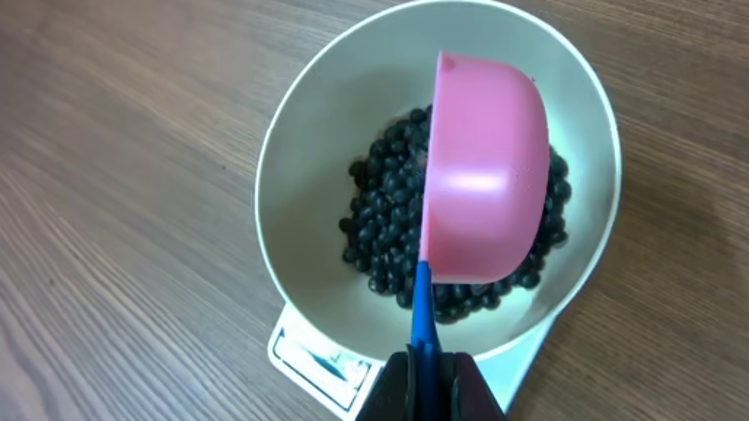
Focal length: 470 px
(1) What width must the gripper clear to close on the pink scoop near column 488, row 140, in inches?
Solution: Something like 1.4 inches.
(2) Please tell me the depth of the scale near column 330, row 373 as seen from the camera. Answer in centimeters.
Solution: About 29.1 centimeters.
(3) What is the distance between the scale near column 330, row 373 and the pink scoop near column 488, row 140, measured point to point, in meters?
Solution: The distance is about 0.219 meters.
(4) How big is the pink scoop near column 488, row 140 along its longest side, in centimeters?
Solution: 6.4 centimeters.
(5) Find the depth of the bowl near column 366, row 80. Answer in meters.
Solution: The bowl near column 366, row 80 sits about 0.258 meters away.
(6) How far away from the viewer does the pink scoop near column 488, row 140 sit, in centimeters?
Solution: The camera is 12.7 centimeters from the pink scoop near column 488, row 140.
